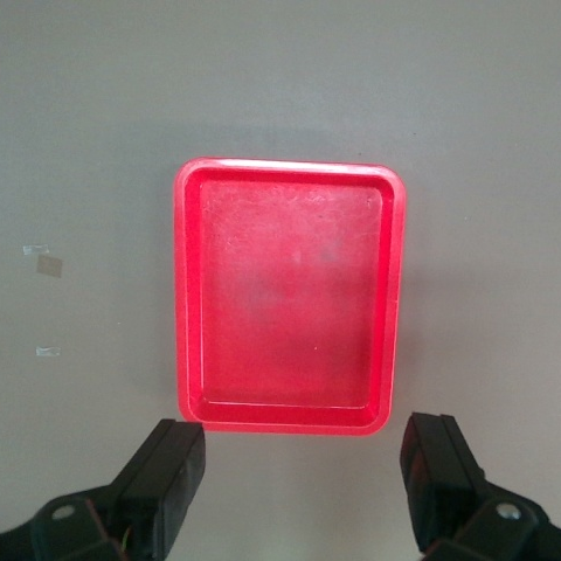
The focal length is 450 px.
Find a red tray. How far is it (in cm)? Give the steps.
Position in the image: (290, 246)
Edge pixels: (279, 431), (291, 162)
Size in pixels = √((291 - 279)² + (431 - 162)²) = 269 px
Real size ≈ 33.0 cm
Distance = focal length · real size / size in pixels = 450 · 33.0 / 269 = 55.2 cm
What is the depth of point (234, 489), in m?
0.615
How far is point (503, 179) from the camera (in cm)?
54.2
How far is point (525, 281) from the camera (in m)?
0.565
